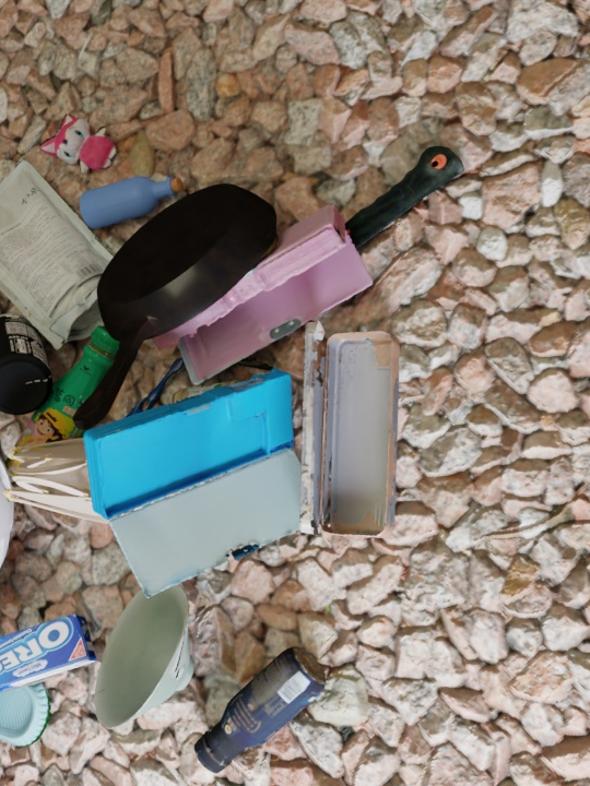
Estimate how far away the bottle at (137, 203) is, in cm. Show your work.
Edge pixels: (79, 213), (183, 184)
True span ≈ 13.1 cm
Span in the image = √((183 − 79)² + (213 − 184)²) = 108 px
Focal length ≈ 1000 px
Depth = focal length × true span / span in the image = 1000 × 13.1 / 108 = 121.3 cm
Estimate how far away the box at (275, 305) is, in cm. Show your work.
Edge pixels: (158, 347), (348, 233)
True span ≈ 23.9 cm
Span in the image = √((348 − 158)² + (347 − 233)²) = 222 px
Depth = focal length × true span / span in the image = 1000 × 23.9 / 222 = 107.7 cm
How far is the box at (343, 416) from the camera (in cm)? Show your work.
Edge pixels: (353, 333), (346, 535)
True span ≈ 20.8 cm
Span in the image = √((353 − 346)² + (535 − 333)²) = 202 px
Depth = focal length × true span / span in the image = 1000 × 20.8 / 202 = 103.0 cm
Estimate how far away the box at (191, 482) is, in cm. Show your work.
Edge pixels: (93, 510), (294, 444)
True span ≈ 21.6 cm
Span in the image = √((294 − 93)² + (510 − 444)²) = 212 px
Depth = focal length × true span / span in the image = 1000 × 21.6 / 212 = 101.9 cm
